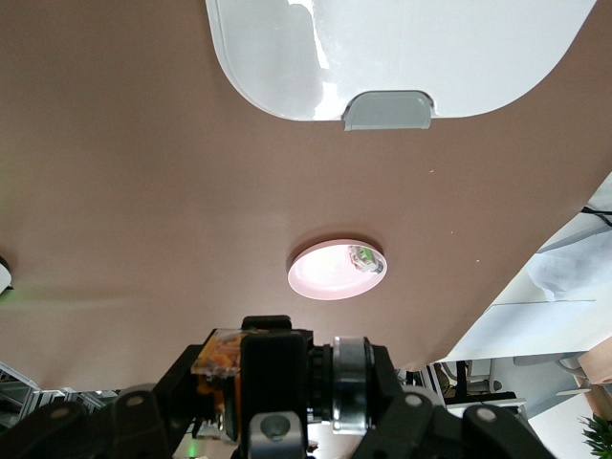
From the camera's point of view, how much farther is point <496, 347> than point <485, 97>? 892 millimetres.
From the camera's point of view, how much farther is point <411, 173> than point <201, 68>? 147 millimetres.
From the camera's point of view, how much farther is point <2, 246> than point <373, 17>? 350 millimetres.
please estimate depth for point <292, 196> 545 millimetres.
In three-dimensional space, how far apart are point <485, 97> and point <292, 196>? 319 millimetres.
